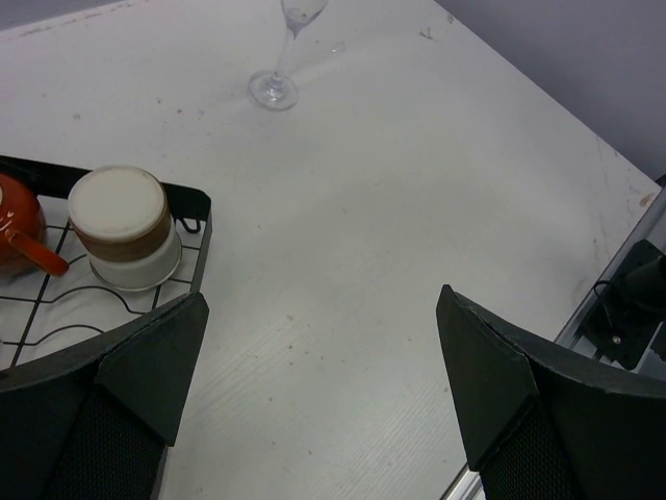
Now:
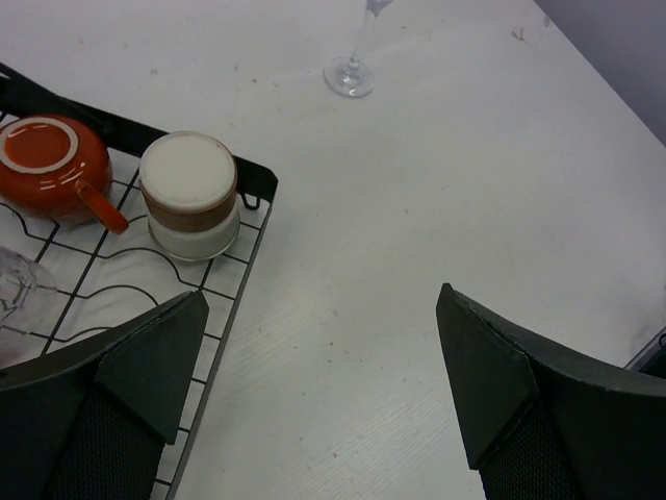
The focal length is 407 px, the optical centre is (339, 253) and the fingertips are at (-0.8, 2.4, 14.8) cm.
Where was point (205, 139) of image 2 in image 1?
[129, 170]
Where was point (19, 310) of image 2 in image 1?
out of view
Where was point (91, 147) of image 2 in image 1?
[17, 196]
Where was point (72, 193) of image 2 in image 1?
[3, 243]
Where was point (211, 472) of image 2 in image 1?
[189, 492]
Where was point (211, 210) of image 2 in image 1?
[146, 236]
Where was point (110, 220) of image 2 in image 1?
[49, 264]
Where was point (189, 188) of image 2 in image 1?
[119, 218]
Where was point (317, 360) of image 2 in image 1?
[279, 365]
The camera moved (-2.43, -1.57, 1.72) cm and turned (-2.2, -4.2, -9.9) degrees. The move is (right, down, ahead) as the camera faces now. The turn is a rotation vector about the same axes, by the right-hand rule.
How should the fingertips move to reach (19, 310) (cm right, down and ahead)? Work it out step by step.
Same point in image 1: out of view, so can't triangulate
Depth ≈ 28.3 cm
Right of the camera ≈ -22.6 cm
Down from the camera ≈ 4.1 cm
From the fingertips = (right, down, depth) − fingertips = (-22.6, 4.1, 28.3) − (-0.8, 2.4, 14.8) = (-21.8, 1.7, 13.5) cm
Between the fingers? no
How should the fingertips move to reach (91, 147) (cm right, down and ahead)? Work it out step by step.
Same point in image 1: (17, 196)
Lens distortion: small, but the shift is too small to rely on once the turn is undone
Depth ≈ 30.9 cm
Right of the camera ≈ -19.1 cm
Down from the camera ≈ -8.1 cm
From the fingertips = (right, down, depth) − fingertips = (-19.1, -8.1, 30.9) − (-0.8, 2.4, 14.8) = (-18.3, -10.5, 16.1) cm
Between the fingers? no
